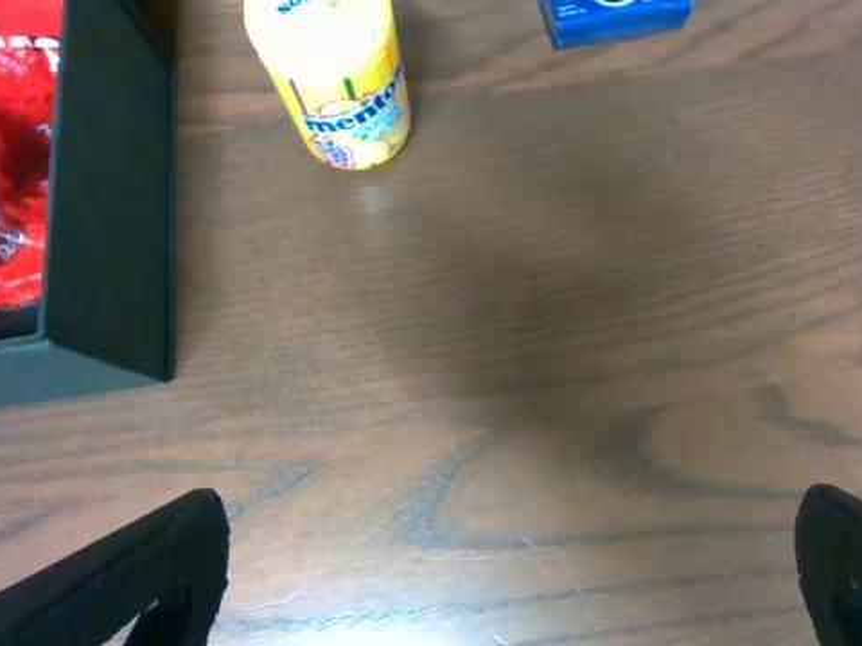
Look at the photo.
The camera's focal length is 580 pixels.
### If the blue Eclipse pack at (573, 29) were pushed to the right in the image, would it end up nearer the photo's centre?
no

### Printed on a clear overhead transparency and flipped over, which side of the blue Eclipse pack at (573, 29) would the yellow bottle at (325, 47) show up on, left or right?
right

